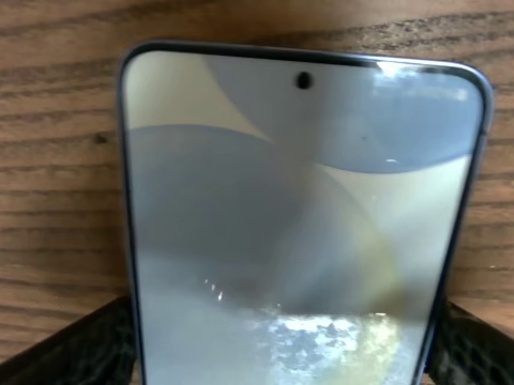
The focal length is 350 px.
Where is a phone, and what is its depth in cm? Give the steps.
Position in the image: (302, 151)
Endpoints: (126, 212), (462, 212)
Span in the image = 462 - 126 = 336 px
True span: about 7.3 cm
Depth = focal length * true span / span in the image = 350 * 7.3 / 336 = 7.6 cm
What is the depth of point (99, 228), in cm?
8.8
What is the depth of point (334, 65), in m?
0.065
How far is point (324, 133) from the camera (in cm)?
6.9
